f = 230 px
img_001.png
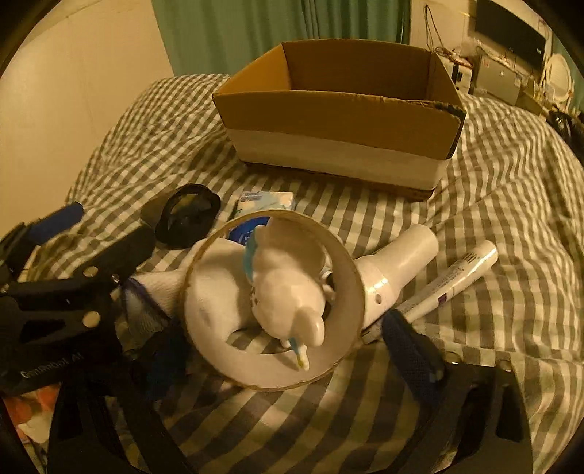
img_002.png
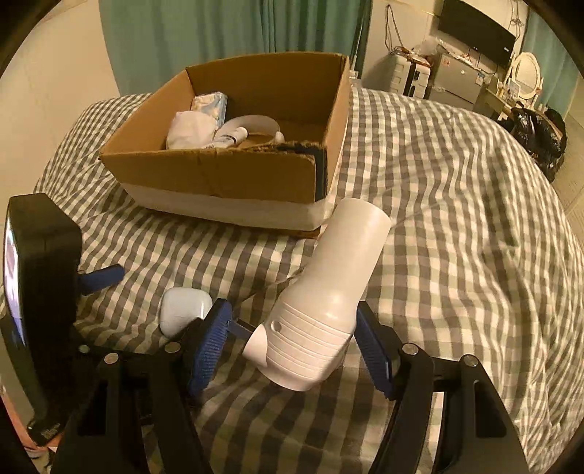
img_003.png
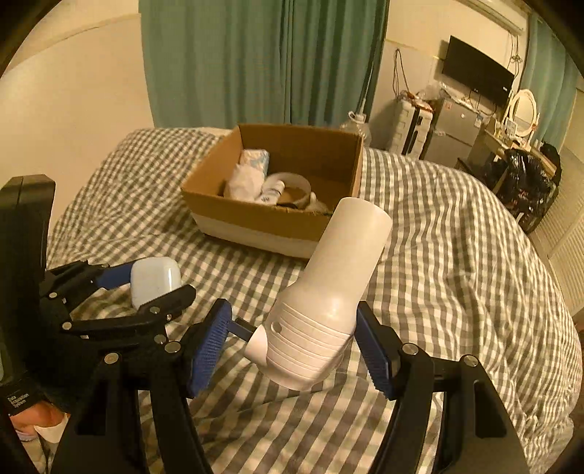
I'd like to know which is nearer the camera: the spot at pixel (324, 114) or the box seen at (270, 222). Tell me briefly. That would be the box seen at (270, 222).
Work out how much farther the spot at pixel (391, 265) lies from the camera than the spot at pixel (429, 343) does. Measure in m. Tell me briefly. 0.096 meters.
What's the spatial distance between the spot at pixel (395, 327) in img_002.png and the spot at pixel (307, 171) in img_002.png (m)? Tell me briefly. It's about 0.104 meters.
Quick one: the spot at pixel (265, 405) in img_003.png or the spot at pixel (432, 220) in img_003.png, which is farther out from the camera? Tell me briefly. The spot at pixel (432, 220) in img_003.png is deeper.
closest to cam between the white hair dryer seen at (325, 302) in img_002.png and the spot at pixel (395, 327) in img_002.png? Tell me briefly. The white hair dryer seen at (325, 302) in img_002.png sits closer.
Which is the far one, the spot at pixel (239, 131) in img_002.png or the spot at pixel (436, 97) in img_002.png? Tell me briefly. Looks like the spot at pixel (436, 97) in img_002.png.
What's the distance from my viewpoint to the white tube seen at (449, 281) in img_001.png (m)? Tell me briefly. It's roughly 0.115 meters from the lens.
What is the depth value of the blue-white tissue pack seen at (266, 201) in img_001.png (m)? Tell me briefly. 0.193 meters from the camera.
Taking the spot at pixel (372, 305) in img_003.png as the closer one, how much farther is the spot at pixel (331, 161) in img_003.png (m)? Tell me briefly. 0.136 meters, approximately.
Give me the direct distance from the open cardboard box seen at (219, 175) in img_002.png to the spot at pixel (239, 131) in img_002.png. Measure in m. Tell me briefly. That's roughly 0.139 meters.
